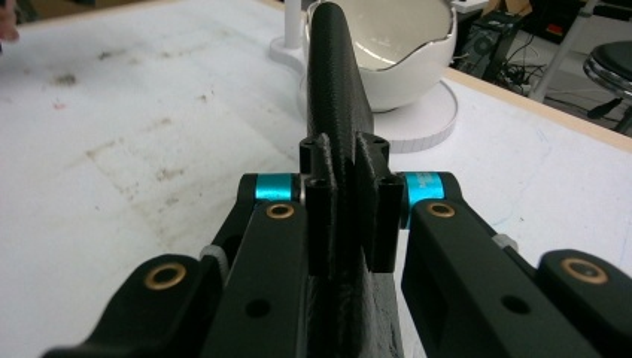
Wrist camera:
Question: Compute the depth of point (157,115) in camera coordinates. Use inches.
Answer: 12.4 inches.

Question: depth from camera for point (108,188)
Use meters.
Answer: 0.243 meters.

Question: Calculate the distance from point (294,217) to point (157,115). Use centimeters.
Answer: 29.0 centimeters.

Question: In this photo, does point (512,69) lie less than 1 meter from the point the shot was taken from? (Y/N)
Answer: N.

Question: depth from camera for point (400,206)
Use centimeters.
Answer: 8.8 centimeters.

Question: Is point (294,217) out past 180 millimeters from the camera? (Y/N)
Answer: N.

